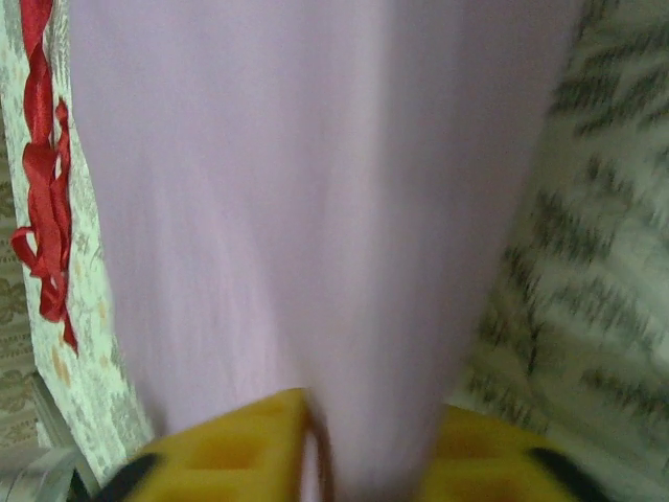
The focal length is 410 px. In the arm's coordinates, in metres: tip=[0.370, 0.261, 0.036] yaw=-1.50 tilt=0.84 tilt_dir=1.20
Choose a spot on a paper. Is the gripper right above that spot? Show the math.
Paper: pixel (293, 188)
Where the gripper would land: (397, 377)
Error right in the picture ≈ -0.031 m
Error up in the picture ≈ 0.050 m
Picture right, in the arm's axes = (cos(yaw), sin(yaw)) = (cos(-1.50), sin(-1.50)) = (0.071, -0.997)
Picture up, in the arm's axes = (-sin(yaw), cos(yaw)) = (0.997, 0.071)
Move = error right × picture right + error up × picture up = -0.031 × (0.071, -0.997) + 0.050 × (0.997, 0.071) = (0.048, 0.034) m
Goal = tip + move = (0.370, 0.261) + (0.048, 0.034) = (0.418, 0.295) m
Length of the move = √(0.048² + 0.034²) = 0.059 m
Lined up (within 0.02 m)? 0.059 ≥ 0.02, so no
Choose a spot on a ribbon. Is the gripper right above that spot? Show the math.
Ribbon: pixel (42, 209)
Where the gripper would land: (397, 377)
Error right in the picture ≈ -0.335 m
Error up in the picture ≈ 0.047 m
Picture right, in the arm's axes = (cos(yaw), sin(yaw)) = (cos(-1.50), sin(-1.50)) = (0.071, -0.997)
Picture up, in the arm's axes = (-sin(yaw), cos(yaw)) = (0.997, 0.071)
Move = error right × picture right + error up × picture up = -0.335 × (0.071, -0.997) + 0.047 × (0.997, 0.071) = (0.023, 0.337) m
Goal = tip + move = (0.370, 0.261) + (0.023, 0.337) = (0.393, 0.598) m
Length of the move = √(0.023² + 0.337²) = 0.338 m
Lined up (within 0.02 m)? 0.338 ≥ 0.02, so no
